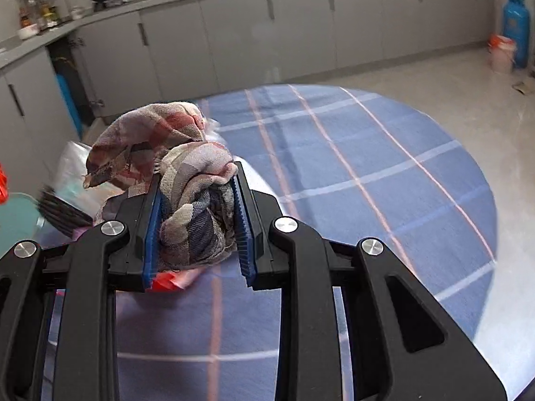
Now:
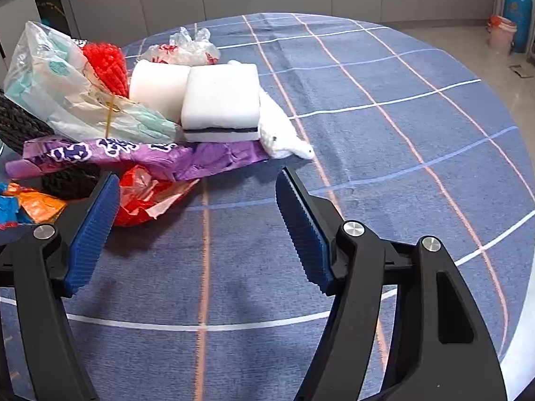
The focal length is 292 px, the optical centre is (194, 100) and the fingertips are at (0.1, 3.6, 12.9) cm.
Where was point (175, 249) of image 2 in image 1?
[194, 305]
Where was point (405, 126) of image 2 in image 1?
[379, 200]
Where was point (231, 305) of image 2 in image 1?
[234, 343]
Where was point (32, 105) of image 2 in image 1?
[80, 204]
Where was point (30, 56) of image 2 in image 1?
[77, 171]
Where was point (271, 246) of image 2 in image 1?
[263, 303]
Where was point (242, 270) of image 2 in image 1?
[243, 319]
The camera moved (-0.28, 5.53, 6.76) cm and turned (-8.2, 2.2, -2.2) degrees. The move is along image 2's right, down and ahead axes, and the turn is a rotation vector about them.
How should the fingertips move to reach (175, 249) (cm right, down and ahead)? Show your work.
Same point in image 1: (194, 305)
Lens distortion: too large to triangulate
Depth by eye ≈ 16.9 cm
Right of the camera ≈ -1.2 cm
Down from the camera ≈ 9.5 cm
From the fingertips = (right, down, depth) - fingertips = (-1.2, 9.5, 16.9) - (0.1, 3.6, 12.9) = (-1.3, 5.9, 4.0) cm
Would the fingertips close on that exact spot? no
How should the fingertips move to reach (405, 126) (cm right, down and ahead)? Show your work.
Same point in image 1: (379, 200)
Lens distortion: large, but it mostly cancels out here
Without the rotation = (379, 200) rotated by (8.2, -2.2, 2.2) degrees = (354, 160)
Shift in x = 354 - 405 = -51 px
Pixels from centre = 354 - 194 = 160 px
Depth = (focal length × move right - pixels from centre × move ahead) / shift = (292 × (-0.28) - 160 × 6.76) / (-51) = (-81.76 - 1081.6) / (-51) = -1163.36 / (-51) = 22.8 cm
Right of the camera ≈ 20.4 cm
Down from the camera ≈ 2.6 cm
From the fingertips = (right, down, depth) - fingertips = (20.4, 2.6, 22.8) - (0.1, 3.6, 12.9) = (20.3, -1.0, 9.9) cm
Would the fingertips close on that exact spot? no
